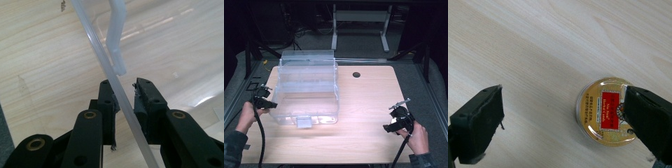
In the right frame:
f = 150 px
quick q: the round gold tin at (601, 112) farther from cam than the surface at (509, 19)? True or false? false
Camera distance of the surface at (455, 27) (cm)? 16.8 centimeters
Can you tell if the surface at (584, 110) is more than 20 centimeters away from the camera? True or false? false
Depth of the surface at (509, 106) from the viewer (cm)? 16.6 centimeters
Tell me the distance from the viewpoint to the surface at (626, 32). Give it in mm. 191 millimeters
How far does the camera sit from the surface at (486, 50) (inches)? 6.7 inches
